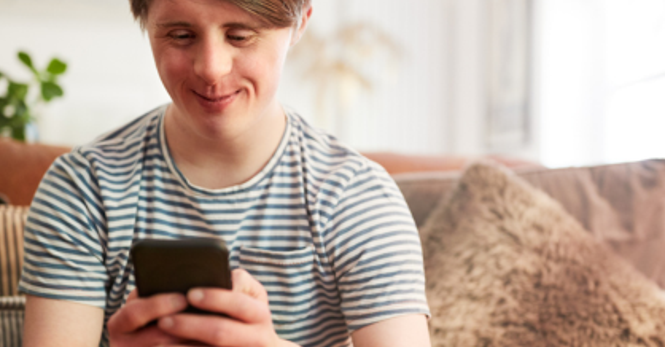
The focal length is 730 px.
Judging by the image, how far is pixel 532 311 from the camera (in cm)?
109

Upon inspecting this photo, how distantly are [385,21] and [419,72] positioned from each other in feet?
1.42

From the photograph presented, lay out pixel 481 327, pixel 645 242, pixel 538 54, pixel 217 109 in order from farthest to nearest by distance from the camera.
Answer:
pixel 538 54 → pixel 645 242 → pixel 481 327 → pixel 217 109

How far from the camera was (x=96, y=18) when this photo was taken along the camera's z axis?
4589 millimetres

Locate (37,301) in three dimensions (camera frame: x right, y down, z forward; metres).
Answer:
(-0.32, 0.14, 0.82)

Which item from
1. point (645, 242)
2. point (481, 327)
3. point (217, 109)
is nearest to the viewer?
point (217, 109)

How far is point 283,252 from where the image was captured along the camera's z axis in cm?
86

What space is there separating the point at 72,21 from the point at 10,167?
3.32m

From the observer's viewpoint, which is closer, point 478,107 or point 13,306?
point 13,306

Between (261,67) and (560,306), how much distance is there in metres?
0.62

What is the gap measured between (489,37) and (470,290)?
12.4ft

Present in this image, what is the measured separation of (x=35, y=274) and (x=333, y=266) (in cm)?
33

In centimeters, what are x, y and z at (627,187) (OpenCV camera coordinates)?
(55, 3, 133)

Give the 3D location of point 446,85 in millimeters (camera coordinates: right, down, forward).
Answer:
(815, -632, 5158)

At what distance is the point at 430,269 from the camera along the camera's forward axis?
1197mm

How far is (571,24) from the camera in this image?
407cm

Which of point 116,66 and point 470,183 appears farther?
point 116,66

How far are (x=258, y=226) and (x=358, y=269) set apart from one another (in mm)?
135

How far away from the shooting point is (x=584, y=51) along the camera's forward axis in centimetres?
410

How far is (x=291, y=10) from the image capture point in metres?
0.77

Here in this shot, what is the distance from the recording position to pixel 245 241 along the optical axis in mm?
866

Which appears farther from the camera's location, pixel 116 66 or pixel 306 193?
pixel 116 66

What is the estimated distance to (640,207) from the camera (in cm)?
132
